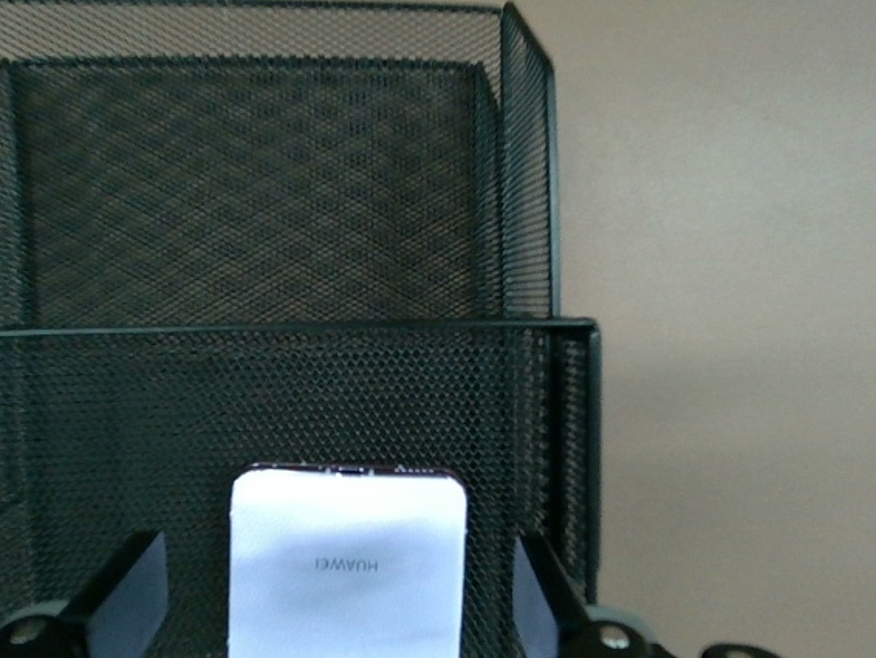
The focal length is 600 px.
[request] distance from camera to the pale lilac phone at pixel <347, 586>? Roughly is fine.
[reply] about 0.19 meters
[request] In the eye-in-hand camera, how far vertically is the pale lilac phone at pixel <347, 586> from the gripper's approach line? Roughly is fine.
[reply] 0.02 meters down
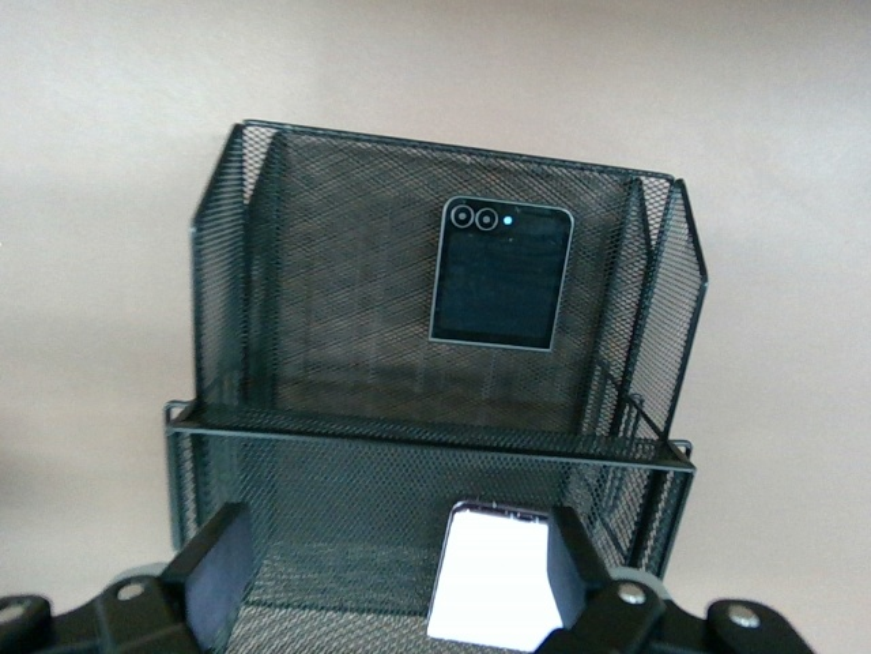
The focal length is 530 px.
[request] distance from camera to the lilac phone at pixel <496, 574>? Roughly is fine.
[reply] about 0.28 meters
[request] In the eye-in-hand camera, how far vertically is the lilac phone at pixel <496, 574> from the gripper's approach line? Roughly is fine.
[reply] 0.08 meters down
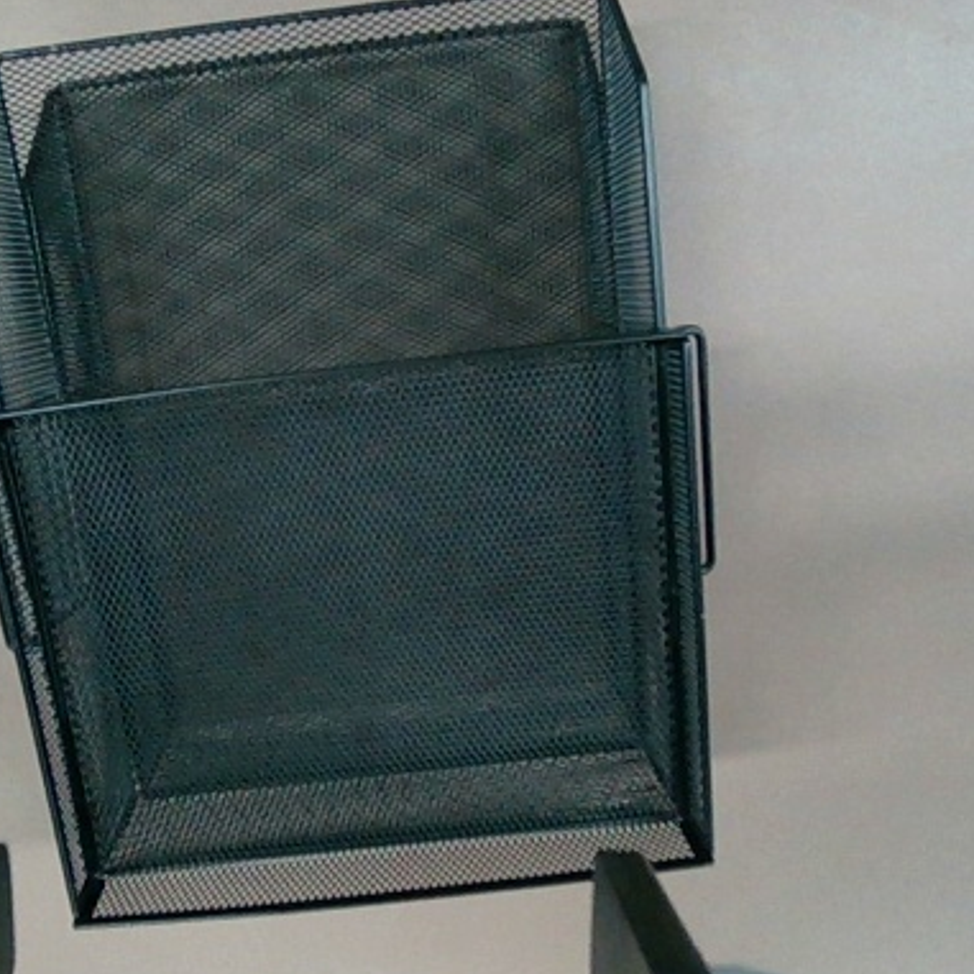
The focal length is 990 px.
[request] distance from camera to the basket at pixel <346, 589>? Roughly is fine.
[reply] about 0.50 meters
